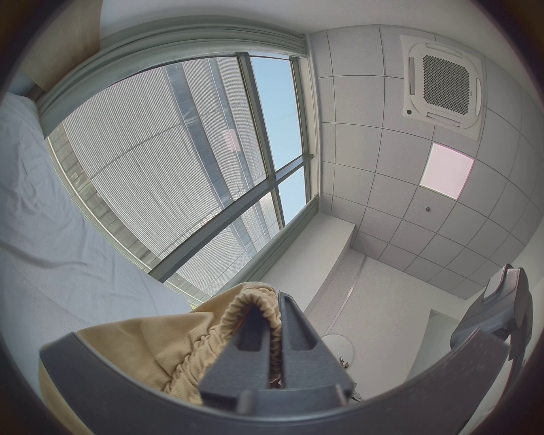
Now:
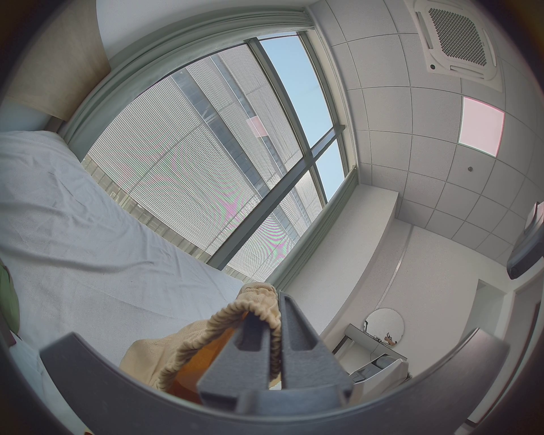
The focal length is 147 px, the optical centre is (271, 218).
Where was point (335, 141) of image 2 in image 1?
[301, 168]
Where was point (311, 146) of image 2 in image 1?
[276, 170]
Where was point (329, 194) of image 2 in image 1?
[288, 218]
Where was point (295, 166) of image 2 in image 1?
[257, 185]
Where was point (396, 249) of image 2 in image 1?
[348, 277]
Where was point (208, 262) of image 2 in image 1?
[151, 271]
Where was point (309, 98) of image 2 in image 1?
[284, 123]
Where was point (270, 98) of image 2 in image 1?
[245, 115]
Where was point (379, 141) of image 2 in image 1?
[343, 175]
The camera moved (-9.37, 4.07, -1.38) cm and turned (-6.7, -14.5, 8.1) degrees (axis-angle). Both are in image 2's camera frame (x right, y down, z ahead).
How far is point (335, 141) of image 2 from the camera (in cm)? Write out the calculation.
In image 1: (301, 168)
Lens distortion: too large to triangulate
Depth by eye: about 208.9 cm
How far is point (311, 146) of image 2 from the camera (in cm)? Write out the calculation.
In image 1: (276, 170)
Lens distortion: too large to triangulate
Depth by eye: about 180.6 cm
